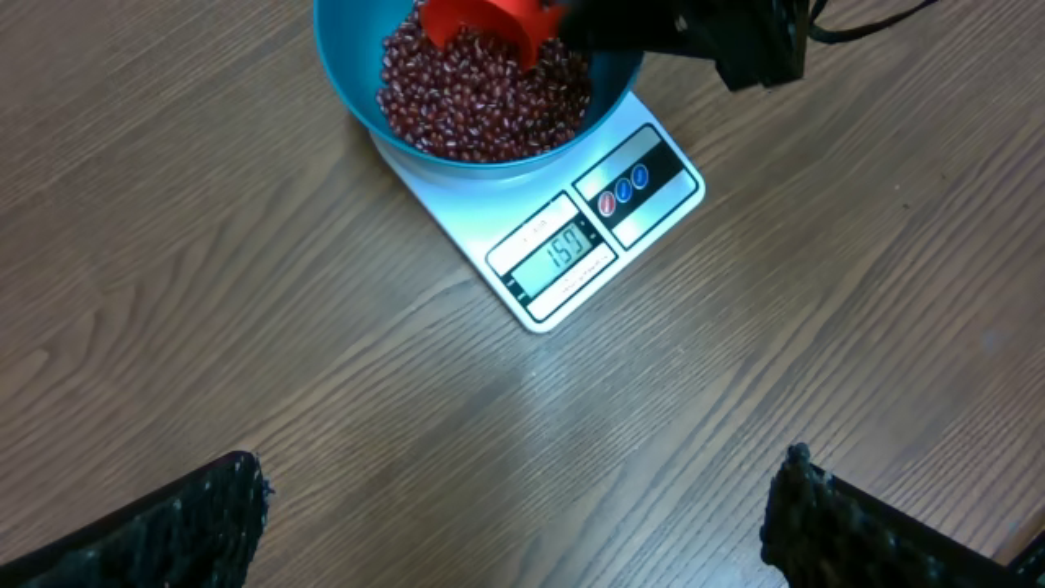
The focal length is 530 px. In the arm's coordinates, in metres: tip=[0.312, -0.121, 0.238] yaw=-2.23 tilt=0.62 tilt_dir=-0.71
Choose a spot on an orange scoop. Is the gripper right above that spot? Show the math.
Orange scoop: pixel (524, 23)
Going straight down, the gripper lands at: (508, 410)
Offset right in the picture: about 0.004 m
Offset up in the picture: about 0.203 m
Picture right, in the arm's axes = (cos(yaw), sin(yaw)) = (cos(-2.23), sin(-2.23)) = (-0.612, -0.790)
Picture up, in the arm's axes = (-sin(yaw), cos(yaw)) = (0.790, -0.612)
Move = offset right * picture right + offset up * picture up = 0.004 * (-0.612, -0.790) + 0.203 * (0.790, -0.612) = (0.158, -0.127) m
New position = tip + move = (0.312, -0.121) + (0.158, -0.127) = (0.470, -0.248) m
Length of the move = sqrt(0.158^2 + (-0.127)^2) = 0.203 m
Lined up (within 0.02 m)? 0.203 >= 0.02, so no
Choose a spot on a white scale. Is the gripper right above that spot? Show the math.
White scale: pixel (549, 226)
Going straight down, the gripper lands at: (508, 410)
Offset right in the picture: about 0.024 m
Offset up in the picture: about 0.115 m
Picture right, in the arm's axes = (cos(yaw), sin(yaw)) = (cos(-2.23), sin(-2.23)) = (-0.612, -0.790)
Picture up, in the arm's axes = (-sin(yaw), cos(yaw)) = (0.790, -0.612)
Move = offset right * picture right + offset up * picture up = 0.024 * (-0.612, -0.790) + 0.115 * (0.790, -0.612) = (0.076, -0.089) m
New position = tip + move = (0.312, -0.121) + (0.076, -0.089) = (0.388, -0.210) m
Length of the move = sqrt(0.076^2 + (-0.089)^2) = 0.117 m
Lined up (within 0.02 m)? 0.117 >= 0.02, so no
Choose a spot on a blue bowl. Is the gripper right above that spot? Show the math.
Blue bowl: pixel (356, 23)
Going straight down, the gripper lands at: (508, 410)
Offset right in the picture: about -0.089 m
Offset up in the picture: about 0.212 m
Picture right, in the arm's axes = (cos(yaw), sin(yaw)) = (cos(-2.23), sin(-2.23)) = (-0.612, -0.790)
Picture up, in the arm's axes = (-sin(yaw), cos(yaw)) = (0.790, -0.612)
Move = offset right * picture right + offset up * picture up = -0.089 * (-0.612, -0.790) + 0.212 * (0.790, -0.612) = (0.222, -0.059) m
New position = tip + move = (0.312, -0.121) + (0.222, -0.059) = (0.534, -0.180) m
Length of the move = sqrt(0.222^2 + (-0.059)^2) = 0.230 m
Lined up (within 0.02 m)? 0.230 >= 0.02, so no
